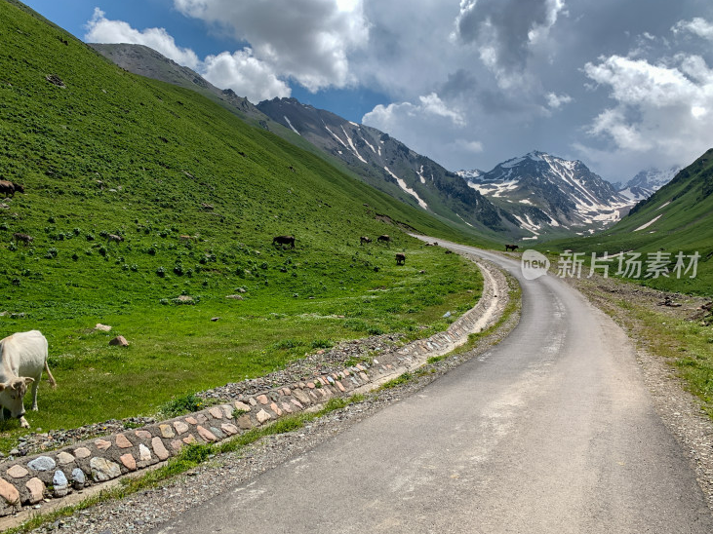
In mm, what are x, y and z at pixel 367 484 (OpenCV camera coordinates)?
(267, 5777, 9768)

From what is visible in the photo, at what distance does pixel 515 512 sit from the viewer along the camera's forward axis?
28.0 ft

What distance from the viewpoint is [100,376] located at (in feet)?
50.3

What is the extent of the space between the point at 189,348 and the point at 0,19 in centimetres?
10565

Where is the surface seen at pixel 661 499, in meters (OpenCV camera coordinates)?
(7.48, 5.71, 9.25)

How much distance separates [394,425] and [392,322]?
16.1m

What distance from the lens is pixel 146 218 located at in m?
49.4

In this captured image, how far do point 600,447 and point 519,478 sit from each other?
3.88 meters

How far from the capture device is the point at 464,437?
41.4 feet

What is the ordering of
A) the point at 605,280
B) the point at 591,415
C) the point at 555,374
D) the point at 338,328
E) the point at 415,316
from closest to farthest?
the point at 591,415 → the point at 555,374 → the point at 338,328 → the point at 415,316 → the point at 605,280

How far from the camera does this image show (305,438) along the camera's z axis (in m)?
12.9

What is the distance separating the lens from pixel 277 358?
20164 mm

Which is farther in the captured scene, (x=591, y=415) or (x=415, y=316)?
(x=415, y=316)

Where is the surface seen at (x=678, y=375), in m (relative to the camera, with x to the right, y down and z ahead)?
(16.94, 5.73, 19.84)

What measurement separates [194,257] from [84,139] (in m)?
39.6

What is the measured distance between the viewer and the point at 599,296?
5005cm

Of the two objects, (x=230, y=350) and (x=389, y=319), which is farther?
(x=389, y=319)

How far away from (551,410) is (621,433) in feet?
7.87

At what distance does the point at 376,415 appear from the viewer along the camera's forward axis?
1486 centimetres

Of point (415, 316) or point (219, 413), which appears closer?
point (219, 413)

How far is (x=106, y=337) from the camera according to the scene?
69.6 feet

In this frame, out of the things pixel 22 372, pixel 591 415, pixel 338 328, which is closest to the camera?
pixel 22 372

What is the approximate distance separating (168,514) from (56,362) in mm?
11643
